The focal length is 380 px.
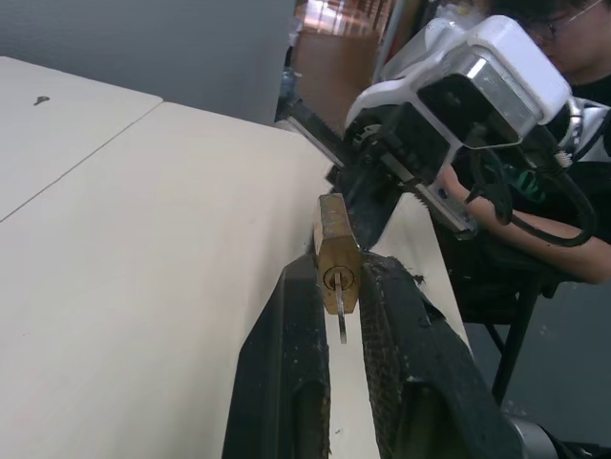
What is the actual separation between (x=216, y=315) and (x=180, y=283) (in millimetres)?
38

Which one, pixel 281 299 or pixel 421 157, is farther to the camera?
pixel 421 157

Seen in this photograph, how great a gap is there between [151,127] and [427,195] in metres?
0.394

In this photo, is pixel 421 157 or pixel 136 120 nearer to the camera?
pixel 421 157

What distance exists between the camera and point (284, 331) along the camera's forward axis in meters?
0.066

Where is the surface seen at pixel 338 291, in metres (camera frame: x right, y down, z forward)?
(0.008, 0.015, 0.095)

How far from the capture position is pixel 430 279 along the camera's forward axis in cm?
36.1

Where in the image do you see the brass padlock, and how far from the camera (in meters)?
(336,263), 0.096 meters

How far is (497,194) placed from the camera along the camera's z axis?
226 mm

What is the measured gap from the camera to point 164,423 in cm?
19.9

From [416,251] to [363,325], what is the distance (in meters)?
0.321

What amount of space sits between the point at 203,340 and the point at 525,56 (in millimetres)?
227

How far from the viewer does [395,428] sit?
6.2cm

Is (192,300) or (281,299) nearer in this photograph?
(281,299)

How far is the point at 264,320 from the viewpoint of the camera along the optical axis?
0.073m

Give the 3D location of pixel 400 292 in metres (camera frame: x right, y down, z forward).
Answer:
(0.019, 0.012, 0.075)

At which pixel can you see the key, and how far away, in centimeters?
(341,308), 9.4 centimeters

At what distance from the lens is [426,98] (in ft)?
0.541

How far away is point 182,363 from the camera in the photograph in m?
0.228
